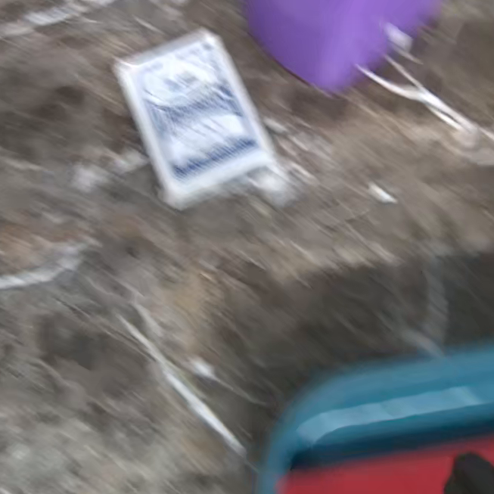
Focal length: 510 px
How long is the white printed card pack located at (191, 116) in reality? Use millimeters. 99 mm
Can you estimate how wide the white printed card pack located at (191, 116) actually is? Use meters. 0.070 m
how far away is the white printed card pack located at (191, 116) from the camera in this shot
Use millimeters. 310 mm
